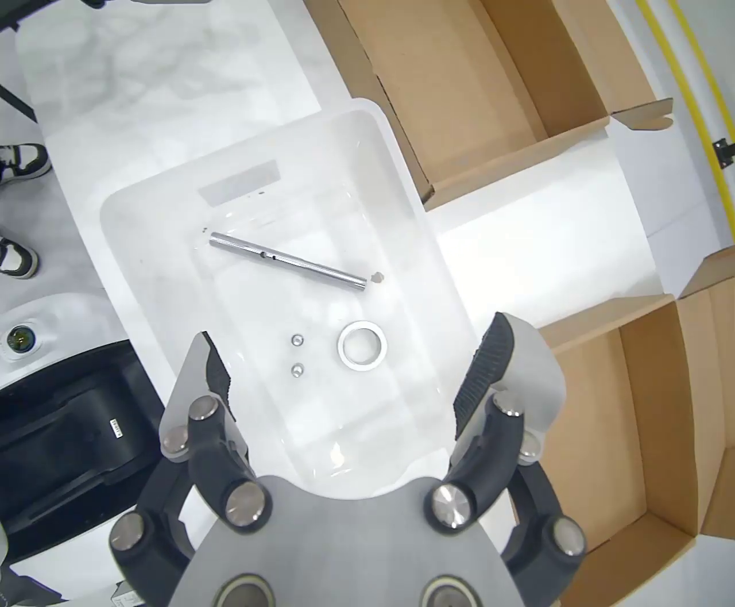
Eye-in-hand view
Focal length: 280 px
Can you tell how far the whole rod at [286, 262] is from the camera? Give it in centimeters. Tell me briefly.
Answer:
Roughly 27.2 cm.
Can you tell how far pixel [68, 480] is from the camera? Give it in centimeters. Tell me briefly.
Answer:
Roughly 46.5 cm.
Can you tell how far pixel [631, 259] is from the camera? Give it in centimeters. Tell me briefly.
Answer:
Roughly 34.7 cm.
